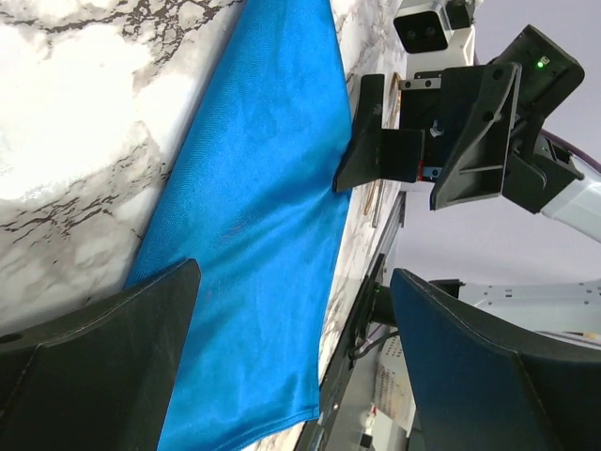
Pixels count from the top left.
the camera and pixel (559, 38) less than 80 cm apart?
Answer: Yep.
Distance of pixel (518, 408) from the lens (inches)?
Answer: ~2.4 in.
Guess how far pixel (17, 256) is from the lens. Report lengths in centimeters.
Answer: ~9.0 cm.
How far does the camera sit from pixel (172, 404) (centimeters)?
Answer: ~15.7 cm.
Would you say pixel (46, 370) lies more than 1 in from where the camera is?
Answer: Yep.
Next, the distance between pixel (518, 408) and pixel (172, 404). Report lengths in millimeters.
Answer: ~140 mm.
